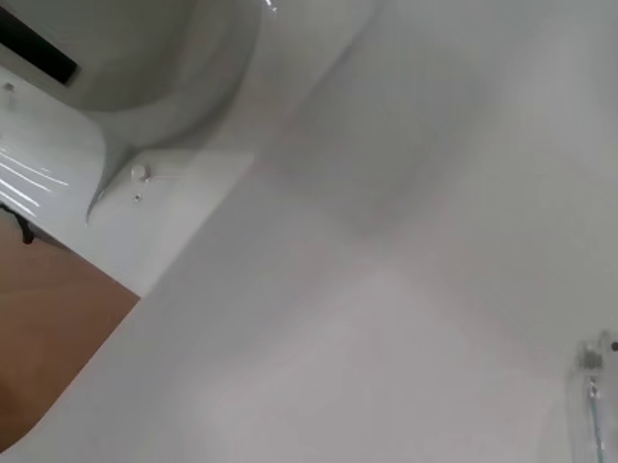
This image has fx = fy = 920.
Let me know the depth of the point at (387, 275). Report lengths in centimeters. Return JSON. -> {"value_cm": 27.6}
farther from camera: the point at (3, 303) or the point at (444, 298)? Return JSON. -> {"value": "point at (3, 303)"}
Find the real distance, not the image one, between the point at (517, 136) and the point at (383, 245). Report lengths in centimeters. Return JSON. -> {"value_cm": 5.2}
